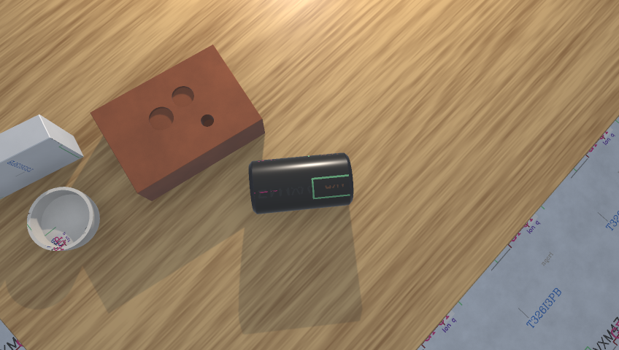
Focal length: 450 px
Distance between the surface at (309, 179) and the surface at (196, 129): 5.9 in
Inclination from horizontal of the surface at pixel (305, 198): 47°
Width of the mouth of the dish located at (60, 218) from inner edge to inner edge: 2.7 in
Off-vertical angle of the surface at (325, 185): 69°
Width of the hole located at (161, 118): 1.2 in
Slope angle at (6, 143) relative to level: 0°
